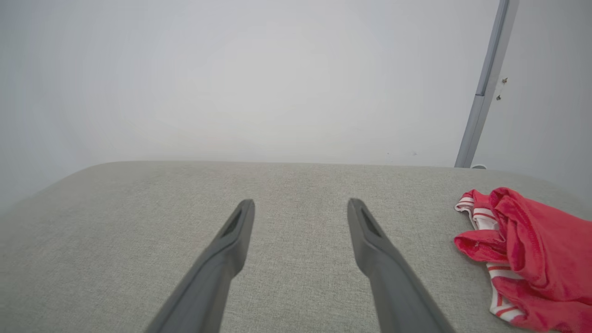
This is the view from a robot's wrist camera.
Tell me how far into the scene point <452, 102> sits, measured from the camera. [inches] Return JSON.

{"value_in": 20.5}

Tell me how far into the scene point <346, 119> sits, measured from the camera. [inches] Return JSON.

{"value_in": 23.1}

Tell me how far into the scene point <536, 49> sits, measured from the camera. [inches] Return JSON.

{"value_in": 17.3}

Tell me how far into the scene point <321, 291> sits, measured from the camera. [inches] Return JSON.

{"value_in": 8.7}

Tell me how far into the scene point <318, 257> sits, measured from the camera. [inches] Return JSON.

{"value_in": 10.0}

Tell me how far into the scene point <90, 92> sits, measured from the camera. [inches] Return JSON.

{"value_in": 26.5}

